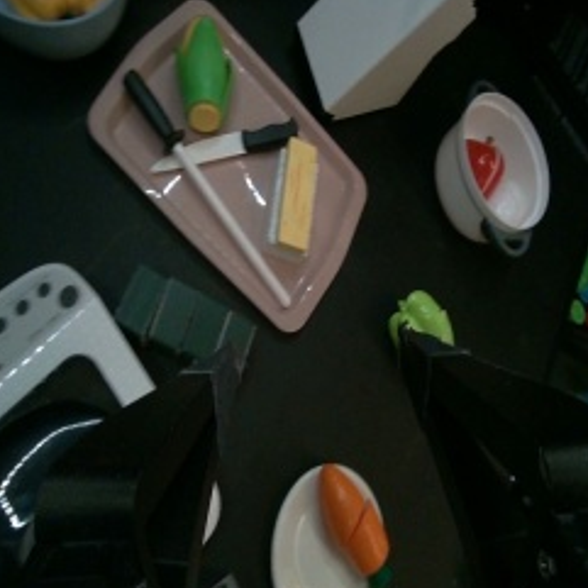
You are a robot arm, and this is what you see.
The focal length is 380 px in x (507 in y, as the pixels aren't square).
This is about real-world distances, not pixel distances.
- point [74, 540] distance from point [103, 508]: 7 millimetres
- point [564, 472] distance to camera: 70 millimetres
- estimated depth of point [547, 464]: 70 millimetres
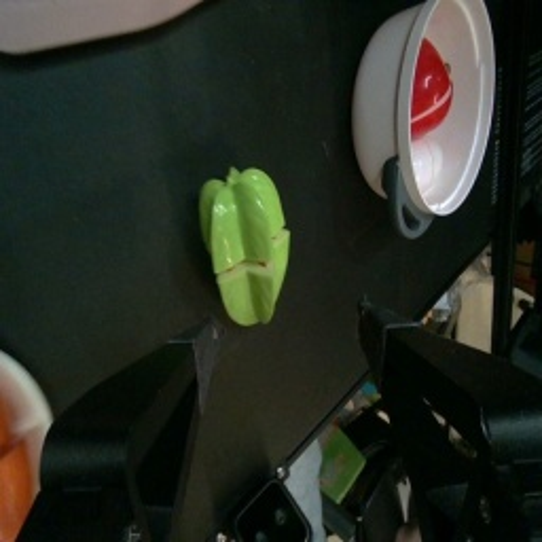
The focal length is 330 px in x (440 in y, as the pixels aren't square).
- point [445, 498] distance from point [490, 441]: 37 millimetres
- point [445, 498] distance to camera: 99 millimetres
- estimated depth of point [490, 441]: 71 millimetres
